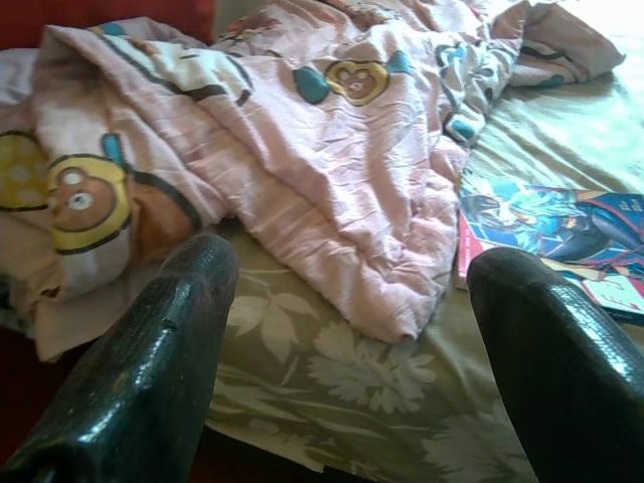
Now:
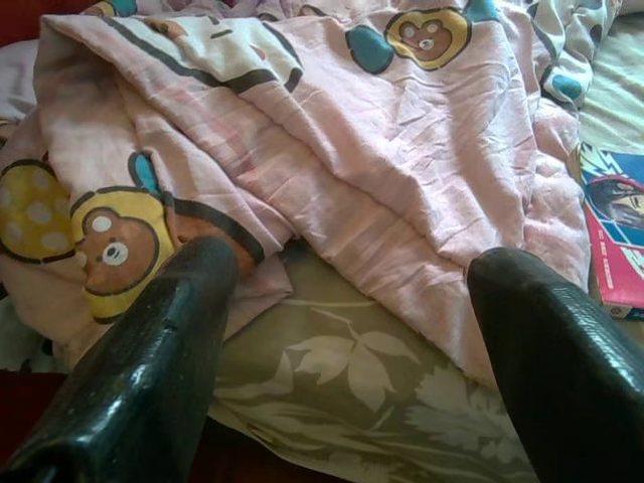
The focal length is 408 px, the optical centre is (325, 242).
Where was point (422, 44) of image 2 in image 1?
[353, 86]
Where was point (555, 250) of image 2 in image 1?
[429, 238]
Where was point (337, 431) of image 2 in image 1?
[254, 391]
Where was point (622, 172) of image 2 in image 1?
[492, 192]
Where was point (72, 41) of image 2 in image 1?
[68, 46]
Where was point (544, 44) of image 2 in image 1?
[447, 96]
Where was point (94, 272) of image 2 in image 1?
[61, 213]
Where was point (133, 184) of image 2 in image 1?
[102, 155]
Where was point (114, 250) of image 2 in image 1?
[80, 198]
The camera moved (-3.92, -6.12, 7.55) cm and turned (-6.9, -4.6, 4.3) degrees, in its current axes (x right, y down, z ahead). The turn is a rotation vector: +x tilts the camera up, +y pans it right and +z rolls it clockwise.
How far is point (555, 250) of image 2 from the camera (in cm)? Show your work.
Same point in image 1: (429, 238)
Lens distortion: small
Corrected for the turn = (429, 238) rotated by (6.9, 4.6, -4.3) degrees = (463, 179)
Disparity in x = 463 - 555 = -92 px
Pixels from centre = 463 - 325 = 138 px
Depth = (focal length · move right - pixels from centre · move ahead) / disparity = (408 · (-3.92) - 138 · 7.55) / (-92) = (-1599.36 - 1041.9) / (-92) = -2641.26 / (-92) = 28.7 cm
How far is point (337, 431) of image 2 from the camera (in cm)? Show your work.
Same point in image 1: (254, 391)
Lens distortion: small
Corrected for the turn = (254, 391) rotated by (6.9, 4.6, -4.3) degrees = (298, 340)
Disparity in y = 340 - 431 = -91 px
Pixels from centre = 340 - 242 = 98 px
Depth = (focal length · move down - pixels from centre · move ahead) / disparity = (408 · (-6.12) - 98 · 7.55) / (-91) = (-2496.96 - 739.9) / (-91) = -3236.86 / (-91) = 35.6 cm
